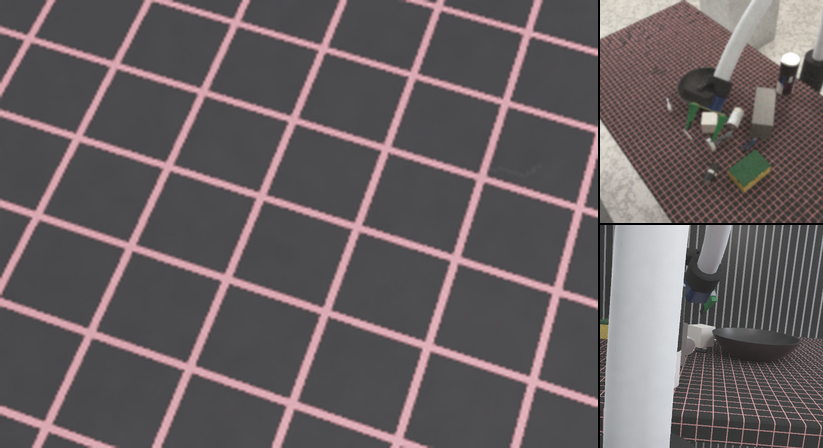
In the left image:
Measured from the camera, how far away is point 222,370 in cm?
19.1

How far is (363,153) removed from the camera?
0.698ft

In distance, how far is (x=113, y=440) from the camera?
0.184m

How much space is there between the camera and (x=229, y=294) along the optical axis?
0.648 ft

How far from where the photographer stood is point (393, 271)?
20.2 cm

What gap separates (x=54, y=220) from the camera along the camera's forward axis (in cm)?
20.2

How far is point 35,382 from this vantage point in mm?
188
